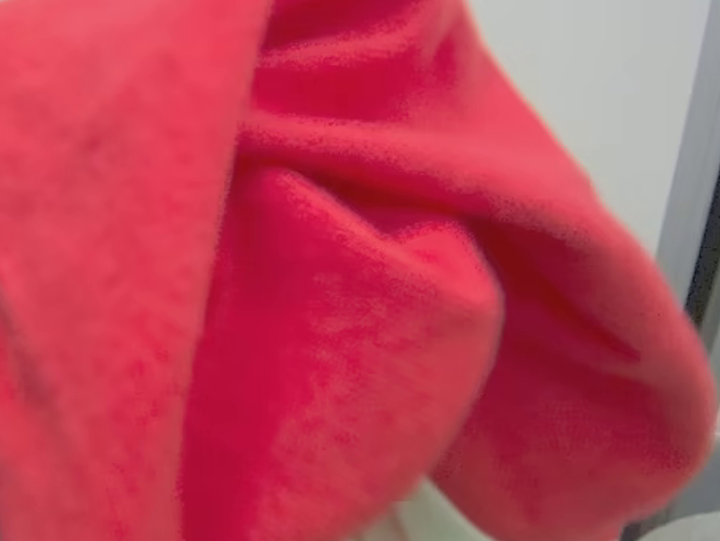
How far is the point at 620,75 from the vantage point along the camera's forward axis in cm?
62.8

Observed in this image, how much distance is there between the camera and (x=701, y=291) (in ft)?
2.290

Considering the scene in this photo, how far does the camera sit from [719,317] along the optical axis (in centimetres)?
69.8

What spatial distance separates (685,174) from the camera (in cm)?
65.7

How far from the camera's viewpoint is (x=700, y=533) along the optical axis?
1.457ft

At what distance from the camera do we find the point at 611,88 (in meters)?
0.631
